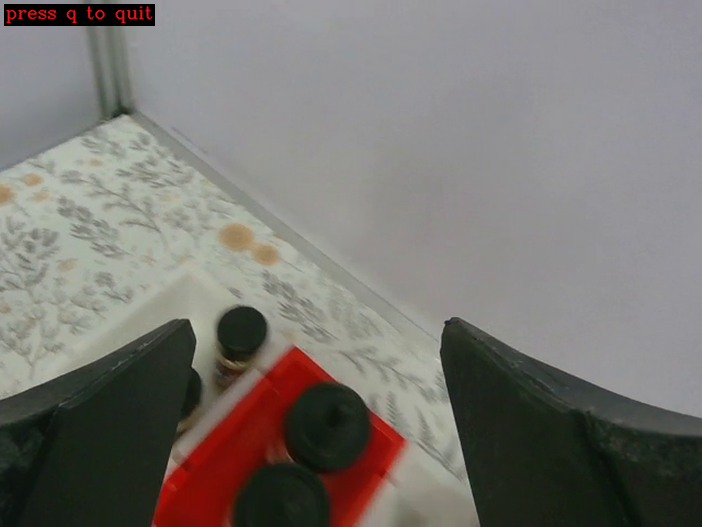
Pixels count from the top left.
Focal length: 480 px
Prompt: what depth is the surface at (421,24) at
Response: 13.8 inches

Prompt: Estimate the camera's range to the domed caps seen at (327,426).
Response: 12.7 inches

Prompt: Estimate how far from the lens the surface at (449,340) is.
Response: 5.6 inches

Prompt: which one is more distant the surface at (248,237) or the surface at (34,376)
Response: the surface at (248,237)

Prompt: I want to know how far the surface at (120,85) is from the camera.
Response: 23.4 inches

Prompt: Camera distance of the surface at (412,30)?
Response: 14.0 inches

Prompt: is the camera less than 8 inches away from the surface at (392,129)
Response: no

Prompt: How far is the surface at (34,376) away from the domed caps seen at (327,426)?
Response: 10.5 inches

